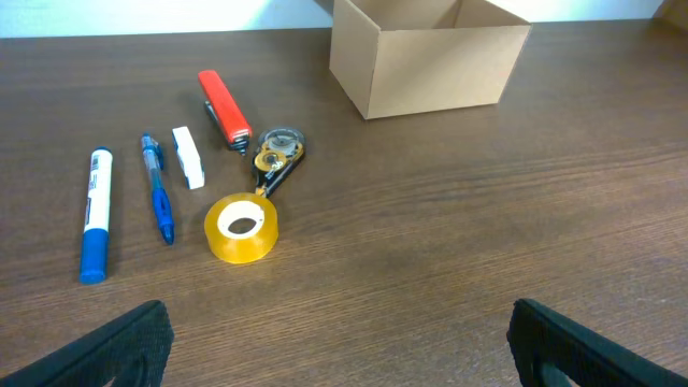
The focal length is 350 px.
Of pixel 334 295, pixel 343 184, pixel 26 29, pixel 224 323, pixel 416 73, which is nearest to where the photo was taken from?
pixel 224 323

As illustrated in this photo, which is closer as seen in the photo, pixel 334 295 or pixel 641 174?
pixel 334 295

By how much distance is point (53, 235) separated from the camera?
26.0 cm

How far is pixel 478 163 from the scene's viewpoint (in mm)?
370

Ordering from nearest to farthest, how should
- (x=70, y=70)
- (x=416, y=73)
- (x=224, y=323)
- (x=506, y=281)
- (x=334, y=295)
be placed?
(x=224, y=323), (x=334, y=295), (x=506, y=281), (x=416, y=73), (x=70, y=70)

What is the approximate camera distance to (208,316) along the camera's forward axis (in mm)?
229

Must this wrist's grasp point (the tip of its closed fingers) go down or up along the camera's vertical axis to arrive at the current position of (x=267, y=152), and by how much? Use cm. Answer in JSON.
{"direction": "up", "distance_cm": 7.4}

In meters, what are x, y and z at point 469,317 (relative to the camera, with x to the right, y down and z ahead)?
(0.089, 0.087, 0.247)

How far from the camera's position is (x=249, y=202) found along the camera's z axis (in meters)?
0.277

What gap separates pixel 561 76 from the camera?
545 mm

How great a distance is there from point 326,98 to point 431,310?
0.940 feet

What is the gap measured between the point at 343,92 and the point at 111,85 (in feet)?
0.910

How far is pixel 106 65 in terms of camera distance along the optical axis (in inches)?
17.40

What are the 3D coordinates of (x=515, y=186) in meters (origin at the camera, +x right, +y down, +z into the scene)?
(0.173, -0.008, 0.350)

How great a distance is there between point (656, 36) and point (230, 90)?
87.7 cm

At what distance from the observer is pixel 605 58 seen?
61.6cm

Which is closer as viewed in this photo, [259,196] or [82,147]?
[259,196]

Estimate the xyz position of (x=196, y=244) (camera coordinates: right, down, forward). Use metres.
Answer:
(-0.113, 0.038, 0.267)

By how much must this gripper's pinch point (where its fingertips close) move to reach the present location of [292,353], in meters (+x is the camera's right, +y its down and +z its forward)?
(-0.031, 0.066, 0.124)

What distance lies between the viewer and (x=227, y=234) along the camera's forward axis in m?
0.253

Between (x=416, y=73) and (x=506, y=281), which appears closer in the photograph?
(x=506, y=281)

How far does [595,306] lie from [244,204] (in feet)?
0.919

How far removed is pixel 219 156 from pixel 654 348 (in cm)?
38.1

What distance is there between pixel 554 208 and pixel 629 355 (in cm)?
30.9

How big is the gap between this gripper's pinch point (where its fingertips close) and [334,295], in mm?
159

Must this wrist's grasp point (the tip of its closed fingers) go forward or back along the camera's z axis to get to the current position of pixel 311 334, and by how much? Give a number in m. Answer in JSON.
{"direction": "forward", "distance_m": 0.133}

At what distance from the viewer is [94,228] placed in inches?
9.86
